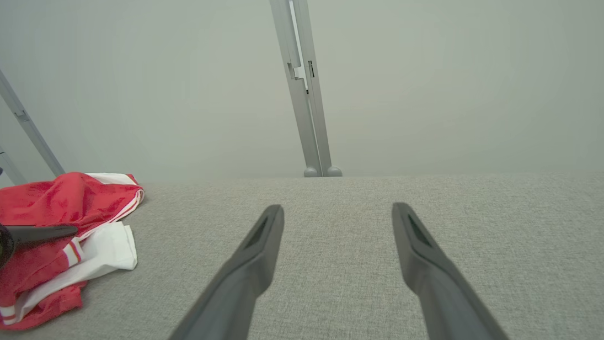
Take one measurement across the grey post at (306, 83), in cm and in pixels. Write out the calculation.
Actual size: about 7.6 cm
Edge pixels: (288, 87), (319, 81)
Size in pixels = sqrt((319 - 288)^2 + (87 - 81)^2) = 32 px
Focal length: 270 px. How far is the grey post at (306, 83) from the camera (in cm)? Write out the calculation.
Depth = focal length * actual size / size in pixels = 270 * 7.6 / 32 = 64.1 cm
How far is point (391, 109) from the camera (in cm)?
61.8
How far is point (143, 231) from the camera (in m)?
0.34
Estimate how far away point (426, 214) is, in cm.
29.1
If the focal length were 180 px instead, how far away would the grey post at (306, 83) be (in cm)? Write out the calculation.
Depth = focal length * actual size / size in pixels = 180 * 7.6 / 32 = 42.8 cm
